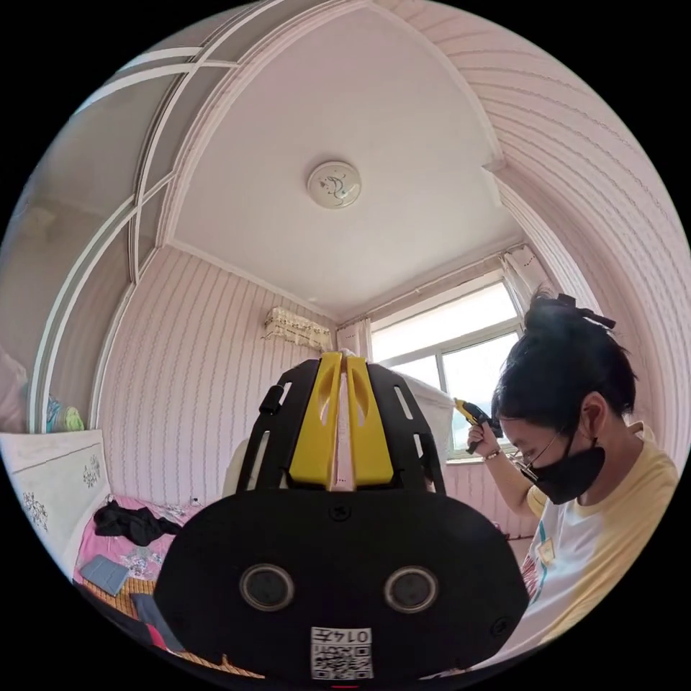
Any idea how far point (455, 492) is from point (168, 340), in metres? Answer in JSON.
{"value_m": 3.27}

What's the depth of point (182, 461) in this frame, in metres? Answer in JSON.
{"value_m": 1.41}

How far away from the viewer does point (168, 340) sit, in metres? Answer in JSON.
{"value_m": 1.65}

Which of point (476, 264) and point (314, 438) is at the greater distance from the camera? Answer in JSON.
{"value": "point (476, 264)"}

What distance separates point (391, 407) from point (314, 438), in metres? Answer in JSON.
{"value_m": 0.04}

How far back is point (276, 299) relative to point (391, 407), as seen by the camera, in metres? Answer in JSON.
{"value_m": 2.67}

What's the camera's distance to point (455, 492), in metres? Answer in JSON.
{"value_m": 1.47}

